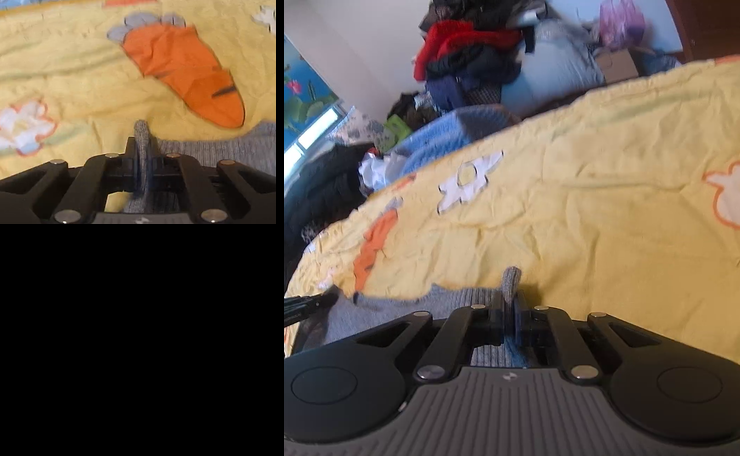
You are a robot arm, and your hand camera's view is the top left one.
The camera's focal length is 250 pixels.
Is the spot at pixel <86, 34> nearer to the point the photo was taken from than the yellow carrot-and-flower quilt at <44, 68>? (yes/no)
No.
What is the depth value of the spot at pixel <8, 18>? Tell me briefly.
The spot at pixel <8, 18> lies at roughly 32.6 cm from the camera.
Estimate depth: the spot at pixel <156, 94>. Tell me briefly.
Looking through the camera, the spot at pixel <156, 94> is about 20.6 cm away.
